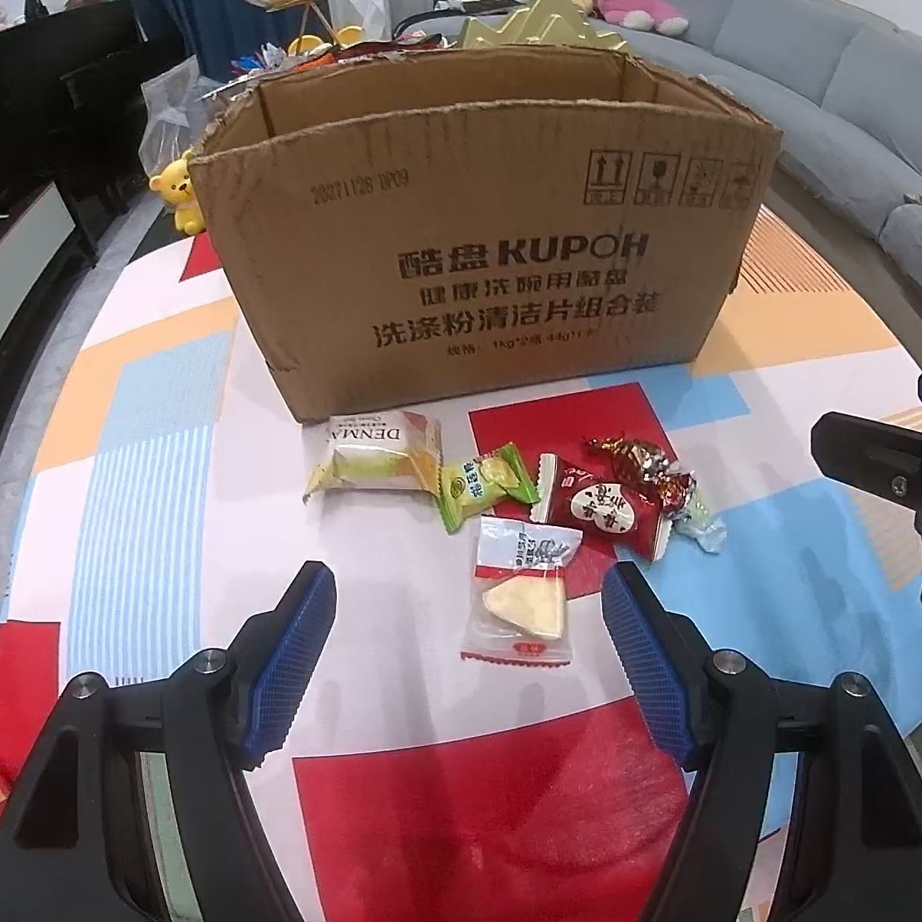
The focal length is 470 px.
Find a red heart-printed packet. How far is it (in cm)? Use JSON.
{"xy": [600, 512], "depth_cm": 18.5}
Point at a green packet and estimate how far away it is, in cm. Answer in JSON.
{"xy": [490, 485], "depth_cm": 20.0}
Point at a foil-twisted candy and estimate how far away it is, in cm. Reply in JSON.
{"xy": [642, 466], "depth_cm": 19.6}
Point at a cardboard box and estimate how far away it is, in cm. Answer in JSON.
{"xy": [490, 232], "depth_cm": 16.0}
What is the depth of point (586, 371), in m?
0.244
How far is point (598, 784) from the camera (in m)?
0.141
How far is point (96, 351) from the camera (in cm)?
29.9
